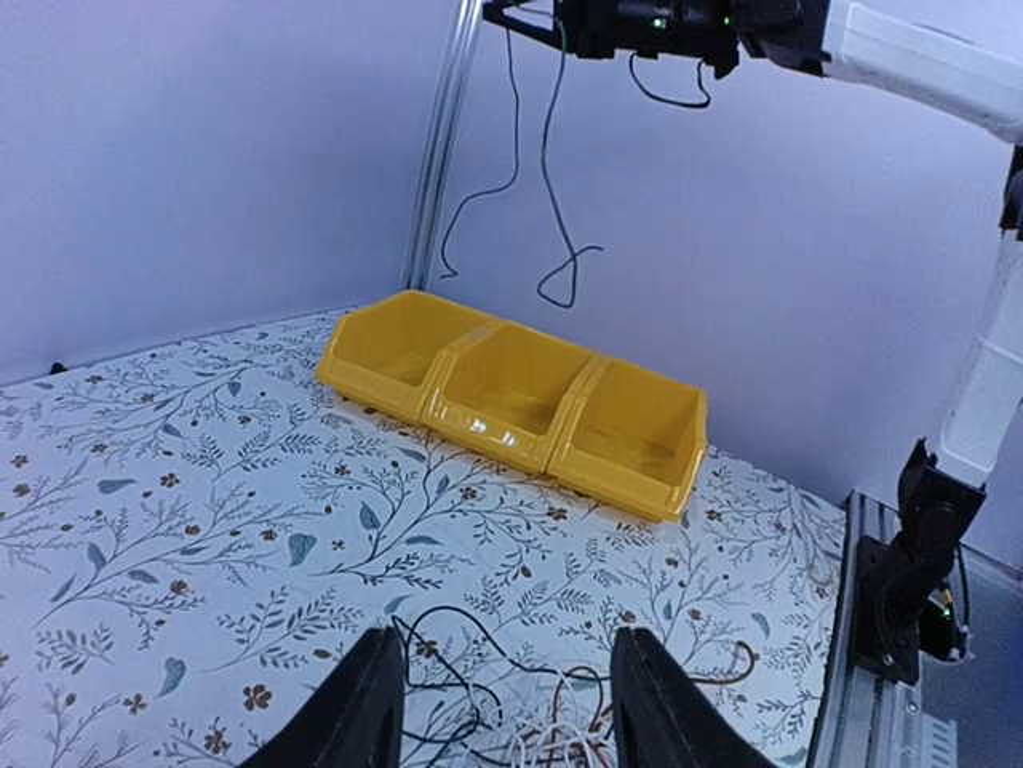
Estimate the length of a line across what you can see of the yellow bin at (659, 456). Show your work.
True span ~ 11.9 cm
Edge pixels: (568, 414), (698, 463)
Span in pixels = sqrt((698 - 568)**2 + (463 - 414)**2) = 139 px
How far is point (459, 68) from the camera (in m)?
0.75
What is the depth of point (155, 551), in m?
0.30
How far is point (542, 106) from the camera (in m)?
0.71
